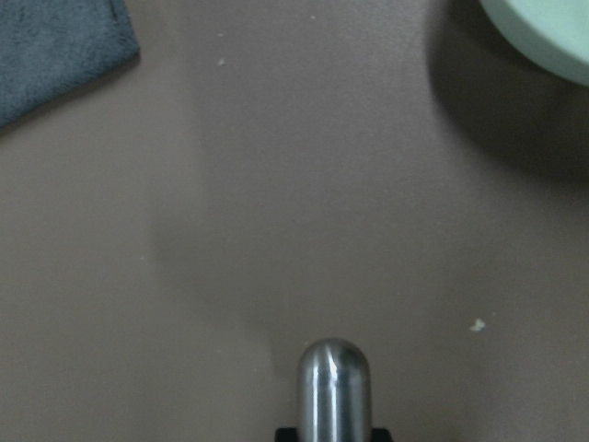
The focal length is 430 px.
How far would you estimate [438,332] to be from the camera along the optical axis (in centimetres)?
18.6

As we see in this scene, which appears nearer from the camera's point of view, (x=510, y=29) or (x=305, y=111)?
(x=510, y=29)

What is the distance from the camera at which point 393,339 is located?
7.44 inches

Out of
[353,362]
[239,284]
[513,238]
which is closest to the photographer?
[353,362]

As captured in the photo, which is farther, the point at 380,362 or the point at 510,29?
the point at 380,362

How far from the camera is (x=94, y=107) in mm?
214

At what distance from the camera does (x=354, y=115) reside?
0.629 ft

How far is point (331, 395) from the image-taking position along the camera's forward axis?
0.127 metres

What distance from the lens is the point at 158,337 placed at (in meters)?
0.208

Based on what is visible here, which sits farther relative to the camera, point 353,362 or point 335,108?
point 335,108

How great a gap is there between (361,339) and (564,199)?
10.4cm

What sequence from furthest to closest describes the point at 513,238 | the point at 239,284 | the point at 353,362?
the point at 239,284, the point at 513,238, the point at 353,362

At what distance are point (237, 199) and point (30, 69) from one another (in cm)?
12.1

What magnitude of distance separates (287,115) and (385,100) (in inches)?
1.75

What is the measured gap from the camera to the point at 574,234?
0.176m

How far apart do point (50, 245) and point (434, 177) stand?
0.192m

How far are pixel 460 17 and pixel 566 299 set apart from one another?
12.8 centimetres

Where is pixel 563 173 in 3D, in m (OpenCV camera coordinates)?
(0.112, -0.019, 0.177)

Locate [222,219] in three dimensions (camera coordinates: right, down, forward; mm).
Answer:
(-35, 0, 203)

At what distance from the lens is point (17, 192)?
0.728 feet

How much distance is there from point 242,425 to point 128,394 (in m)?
0.060

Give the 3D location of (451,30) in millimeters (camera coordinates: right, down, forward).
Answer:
(68, -82, 184)

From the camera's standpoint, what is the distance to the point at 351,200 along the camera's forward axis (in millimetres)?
192
